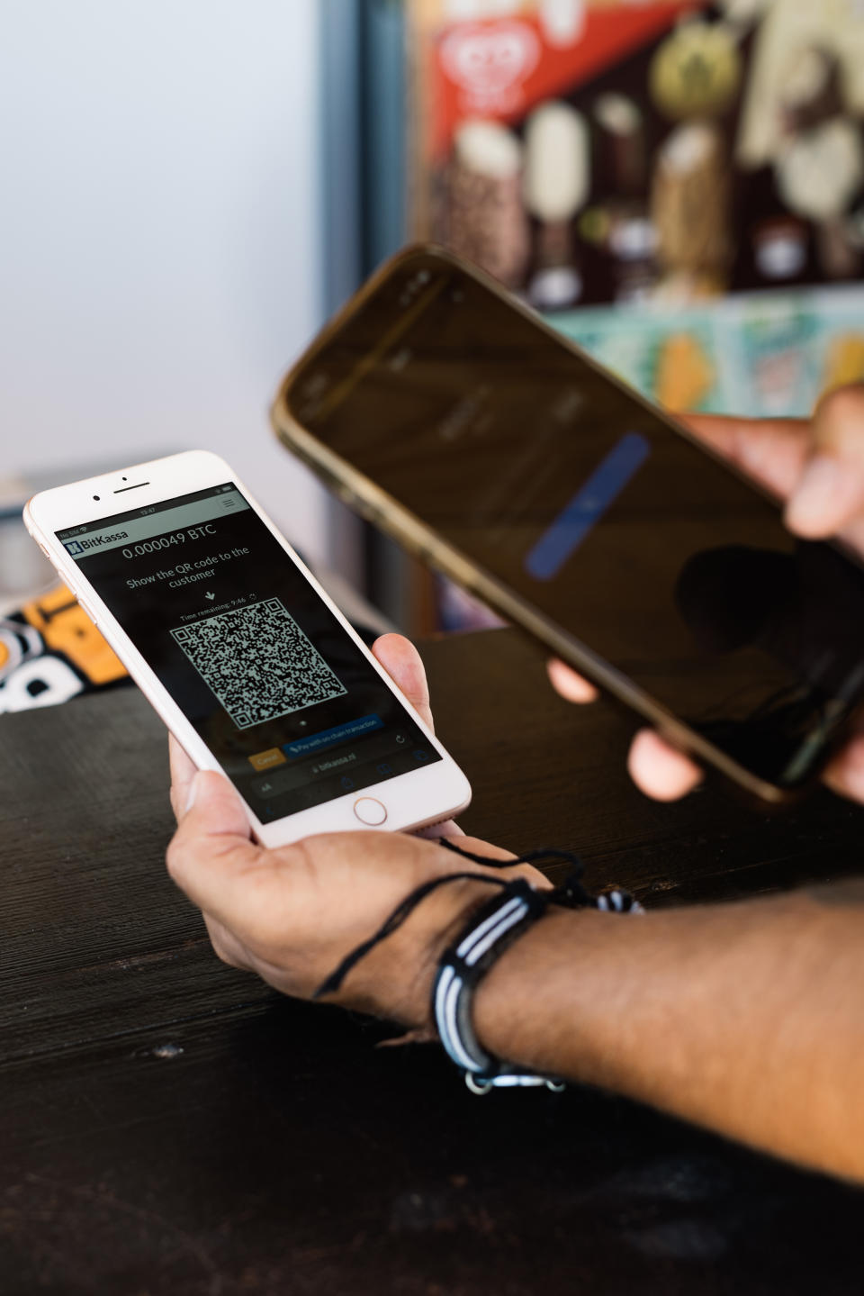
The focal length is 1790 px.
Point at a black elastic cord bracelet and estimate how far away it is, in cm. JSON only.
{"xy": [483, 954], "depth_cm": 45.0}
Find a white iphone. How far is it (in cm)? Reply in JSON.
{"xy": [242, 652], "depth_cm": 53.3}
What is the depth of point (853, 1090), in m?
0.405
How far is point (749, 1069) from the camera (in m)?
0.415
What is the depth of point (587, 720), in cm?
63.6
